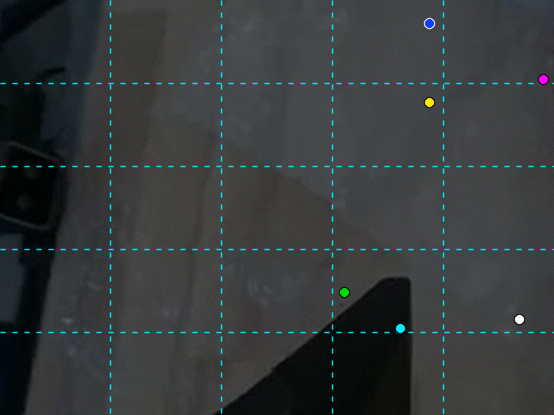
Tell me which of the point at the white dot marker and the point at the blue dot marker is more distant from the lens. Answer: The point at the blue dot marker is deeper.
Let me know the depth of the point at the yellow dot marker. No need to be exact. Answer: Estimated at 15 inches.
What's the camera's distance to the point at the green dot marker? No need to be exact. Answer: It's 15 inches away.
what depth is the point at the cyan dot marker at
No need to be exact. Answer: The depth is 3 inches.
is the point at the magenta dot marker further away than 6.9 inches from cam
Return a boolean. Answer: true
